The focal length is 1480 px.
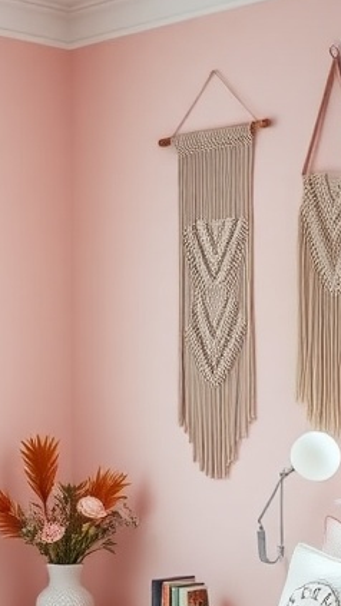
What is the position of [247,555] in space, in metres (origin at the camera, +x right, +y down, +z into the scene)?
(0.26, 0.86, 5.00)

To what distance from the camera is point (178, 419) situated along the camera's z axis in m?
5.28

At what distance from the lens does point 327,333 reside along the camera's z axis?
4773mm

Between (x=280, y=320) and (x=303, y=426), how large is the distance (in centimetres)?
37

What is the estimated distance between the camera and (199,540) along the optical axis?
5.17m

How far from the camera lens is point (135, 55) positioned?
218 inches

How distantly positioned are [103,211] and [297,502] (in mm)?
1434

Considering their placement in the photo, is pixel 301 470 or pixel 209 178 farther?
pixel 209 178

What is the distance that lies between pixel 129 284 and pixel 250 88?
2.85 feet

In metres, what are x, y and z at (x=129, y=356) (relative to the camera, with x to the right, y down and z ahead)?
(-0.15, 0.20, 5.49)

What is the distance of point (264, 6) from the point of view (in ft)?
16.6

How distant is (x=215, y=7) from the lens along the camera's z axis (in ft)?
17.1

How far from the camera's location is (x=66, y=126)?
5.77 meters

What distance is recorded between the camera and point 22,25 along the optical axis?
18.3 ft

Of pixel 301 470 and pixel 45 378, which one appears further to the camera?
pixel 45 378

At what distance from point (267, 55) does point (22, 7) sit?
3.40ft

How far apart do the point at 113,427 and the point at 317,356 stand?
1.06 m

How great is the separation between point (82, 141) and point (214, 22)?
79cm

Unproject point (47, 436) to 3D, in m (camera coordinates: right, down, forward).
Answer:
(-0.47, 0.51, 5.59)

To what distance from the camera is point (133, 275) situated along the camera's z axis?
5.49 m
